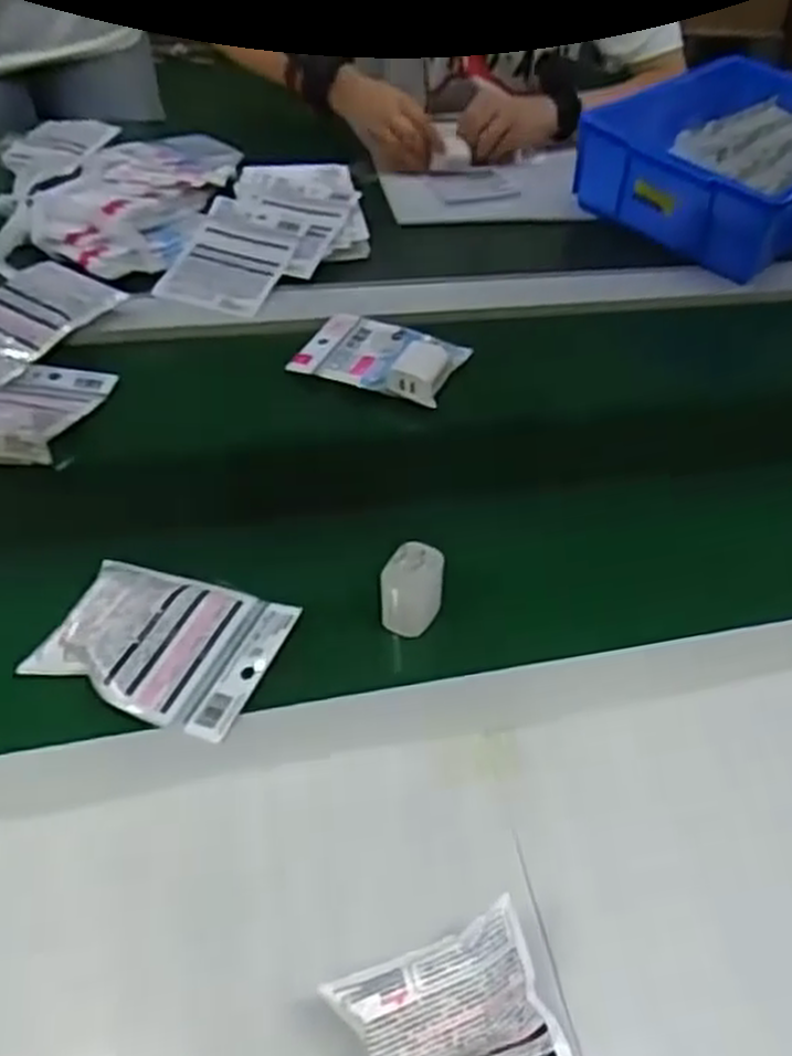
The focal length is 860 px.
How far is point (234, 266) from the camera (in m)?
0.82
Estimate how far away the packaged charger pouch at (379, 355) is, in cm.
74.9
